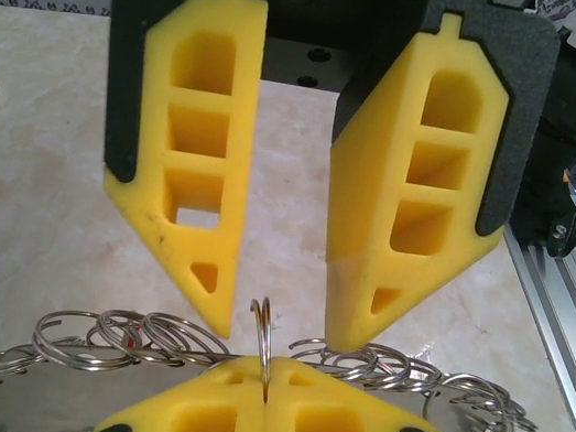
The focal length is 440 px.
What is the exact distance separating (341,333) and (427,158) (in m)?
0.038

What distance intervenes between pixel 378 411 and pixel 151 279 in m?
0.303

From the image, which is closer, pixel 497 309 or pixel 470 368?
pixel 470 368

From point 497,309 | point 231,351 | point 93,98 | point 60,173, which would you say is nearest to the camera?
point 231,351

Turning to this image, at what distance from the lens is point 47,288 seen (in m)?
0.327

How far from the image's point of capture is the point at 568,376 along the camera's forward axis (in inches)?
13.33

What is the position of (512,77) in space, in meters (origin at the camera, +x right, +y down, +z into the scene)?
(0.041, -0.025, 0.081)

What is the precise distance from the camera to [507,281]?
0.389 metres

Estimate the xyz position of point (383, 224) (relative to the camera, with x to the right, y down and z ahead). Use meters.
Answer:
(0.018, 0.002, 0.082)

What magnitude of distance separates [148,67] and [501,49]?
63 mm

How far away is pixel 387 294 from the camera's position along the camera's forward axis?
0.087 m

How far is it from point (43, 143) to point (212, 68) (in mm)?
416

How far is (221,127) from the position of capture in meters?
0.080

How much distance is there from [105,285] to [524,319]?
1.129 ft

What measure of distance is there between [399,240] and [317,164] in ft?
1.173

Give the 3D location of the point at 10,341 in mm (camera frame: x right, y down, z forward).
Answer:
(-200, 90, 297)

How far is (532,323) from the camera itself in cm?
36.5

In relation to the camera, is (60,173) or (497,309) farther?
(60,173)

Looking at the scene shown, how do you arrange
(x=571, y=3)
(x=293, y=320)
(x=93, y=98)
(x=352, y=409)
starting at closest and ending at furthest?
(x=352, y=409) → (x=293, y=320) → (x=93, y=98) → (x=571, y=3)

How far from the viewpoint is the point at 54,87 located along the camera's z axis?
48.0 cm

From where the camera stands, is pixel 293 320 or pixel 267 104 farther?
pixel 267 104

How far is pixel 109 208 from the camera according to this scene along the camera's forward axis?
15.06 inches

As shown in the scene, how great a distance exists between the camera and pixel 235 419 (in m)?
0.068
